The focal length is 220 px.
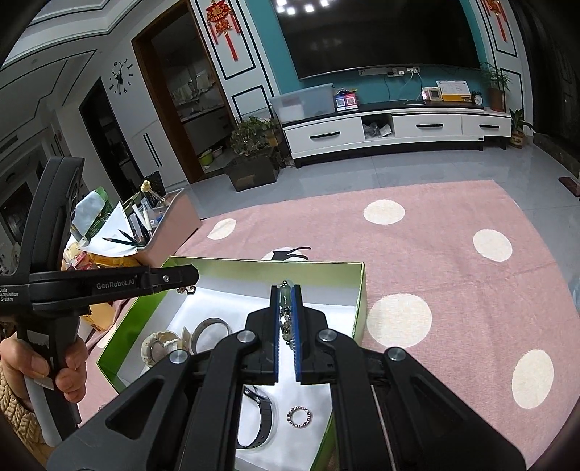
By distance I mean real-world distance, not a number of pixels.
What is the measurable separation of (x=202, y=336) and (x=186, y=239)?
0.282 m

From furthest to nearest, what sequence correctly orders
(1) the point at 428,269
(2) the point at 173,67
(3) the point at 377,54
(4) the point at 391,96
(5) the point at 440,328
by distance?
(2) the point at 173,67
(4) the point at 391,96
(3) the point at 377,54
(1) the point at 428,269
(5) the point at 440,328

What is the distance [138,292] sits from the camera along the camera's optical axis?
0.376 ft

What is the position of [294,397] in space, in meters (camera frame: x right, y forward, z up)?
(0.008, 0.173, -0.155)

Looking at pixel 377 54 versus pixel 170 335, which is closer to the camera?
pixel 170 335

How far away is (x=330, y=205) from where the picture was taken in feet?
1.352

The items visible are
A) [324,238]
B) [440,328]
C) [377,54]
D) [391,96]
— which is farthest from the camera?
[391,96]

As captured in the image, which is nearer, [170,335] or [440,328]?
[440,328]

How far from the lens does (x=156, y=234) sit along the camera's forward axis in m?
0.405

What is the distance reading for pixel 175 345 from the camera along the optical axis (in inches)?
9.79

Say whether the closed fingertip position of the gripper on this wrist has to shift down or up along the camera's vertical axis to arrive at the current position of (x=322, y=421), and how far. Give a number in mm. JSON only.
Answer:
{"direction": "down", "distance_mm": 130}

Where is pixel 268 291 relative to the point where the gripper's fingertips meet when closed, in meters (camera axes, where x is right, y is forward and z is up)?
(-0.024, 0.139, -0.032)

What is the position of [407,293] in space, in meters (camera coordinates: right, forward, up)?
(0.139, 0.224, -0.067)

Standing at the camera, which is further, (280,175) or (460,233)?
(280,175)

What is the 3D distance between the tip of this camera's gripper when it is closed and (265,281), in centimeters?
12.9

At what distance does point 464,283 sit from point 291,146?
1.663 m

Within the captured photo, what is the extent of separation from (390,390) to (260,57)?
6.963ft

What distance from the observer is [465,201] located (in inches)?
11.73

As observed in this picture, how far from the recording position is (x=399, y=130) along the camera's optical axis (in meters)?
1.380

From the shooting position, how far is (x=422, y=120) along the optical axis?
126.6cm

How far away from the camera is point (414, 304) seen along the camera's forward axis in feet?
0.689

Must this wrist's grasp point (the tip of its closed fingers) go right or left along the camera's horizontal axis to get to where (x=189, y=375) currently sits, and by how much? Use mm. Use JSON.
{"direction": "left", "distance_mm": 32}

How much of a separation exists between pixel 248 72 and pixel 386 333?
210.5 cm

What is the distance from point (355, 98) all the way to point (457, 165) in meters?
0.908

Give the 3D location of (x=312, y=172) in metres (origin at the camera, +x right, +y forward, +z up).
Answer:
(0.193, 1.660, 0.480)

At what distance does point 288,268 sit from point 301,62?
187.2 centimetres

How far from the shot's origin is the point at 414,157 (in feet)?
4.675
